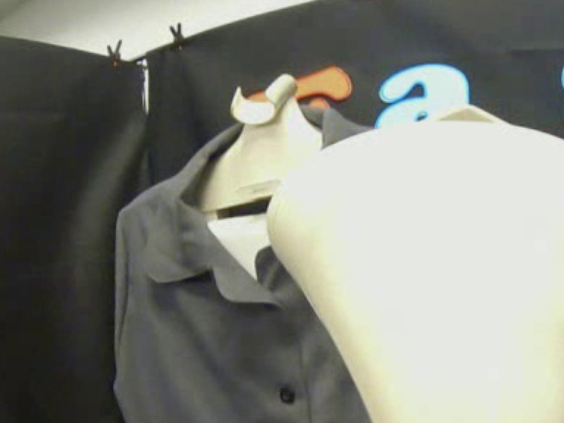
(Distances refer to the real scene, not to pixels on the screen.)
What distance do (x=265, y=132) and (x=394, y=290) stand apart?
42.4cm

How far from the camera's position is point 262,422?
457mm

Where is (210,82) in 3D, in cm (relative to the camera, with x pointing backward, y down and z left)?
(-138.2, -43.2, 24.0)

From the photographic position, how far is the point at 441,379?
9.4 cm

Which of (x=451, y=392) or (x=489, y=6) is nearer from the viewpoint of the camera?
(x=451, y=392)

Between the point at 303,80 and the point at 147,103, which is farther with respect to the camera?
the point at 147,103

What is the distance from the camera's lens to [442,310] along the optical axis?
0.10 m

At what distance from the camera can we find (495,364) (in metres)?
0.09

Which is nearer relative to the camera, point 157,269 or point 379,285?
point 379,285

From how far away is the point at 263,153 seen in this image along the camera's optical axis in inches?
20.08

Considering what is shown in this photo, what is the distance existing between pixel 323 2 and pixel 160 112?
56.8 centimetres

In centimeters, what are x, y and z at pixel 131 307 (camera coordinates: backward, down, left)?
(-55.6, 11.6, 18.9)

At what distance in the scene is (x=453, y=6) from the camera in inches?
42.89

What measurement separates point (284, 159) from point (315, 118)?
6.3 cm

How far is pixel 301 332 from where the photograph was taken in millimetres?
454

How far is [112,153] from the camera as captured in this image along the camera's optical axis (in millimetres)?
1303

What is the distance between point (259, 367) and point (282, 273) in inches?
4.34

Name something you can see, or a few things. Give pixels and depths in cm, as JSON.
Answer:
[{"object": "cream garment steamer", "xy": [463, 357], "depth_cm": 9.4}]
